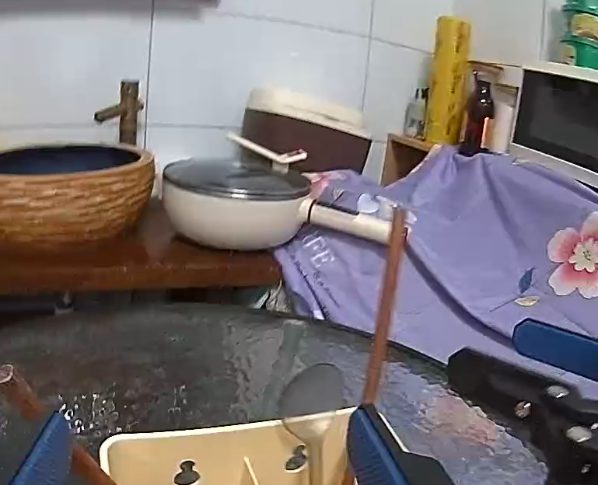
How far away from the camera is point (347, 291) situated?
85.3cm

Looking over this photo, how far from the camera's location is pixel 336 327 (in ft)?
2.15

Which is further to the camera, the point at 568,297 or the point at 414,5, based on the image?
the point at 414,5

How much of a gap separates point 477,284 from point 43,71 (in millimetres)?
1051

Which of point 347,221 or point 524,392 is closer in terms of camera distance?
point 524,392

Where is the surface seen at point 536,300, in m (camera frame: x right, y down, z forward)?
(0.438, 0.094, 0.792)

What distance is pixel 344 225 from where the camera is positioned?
2.782 feet

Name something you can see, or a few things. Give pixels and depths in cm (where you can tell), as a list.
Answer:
- white pot (243, 214): 80.0 cm
- wooden counter (55, 261): 71.6 cm
- round glass table (133, 371)
- purple floral cloth (522, 261): 86.8 cm

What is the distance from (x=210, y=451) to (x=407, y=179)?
1.04 metres

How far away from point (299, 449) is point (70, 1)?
43.68 inches

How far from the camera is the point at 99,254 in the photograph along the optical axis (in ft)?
2.53

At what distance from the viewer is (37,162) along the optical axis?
91.7cm

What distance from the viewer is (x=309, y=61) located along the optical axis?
1219mm

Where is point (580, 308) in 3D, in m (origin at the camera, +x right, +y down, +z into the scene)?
(0.497, 0.099, 0.722)

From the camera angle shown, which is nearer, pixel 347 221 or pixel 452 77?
pixel 347 221

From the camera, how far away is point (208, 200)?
789 millimetres

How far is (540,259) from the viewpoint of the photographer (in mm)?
837

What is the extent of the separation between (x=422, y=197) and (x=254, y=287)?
1.561 ft
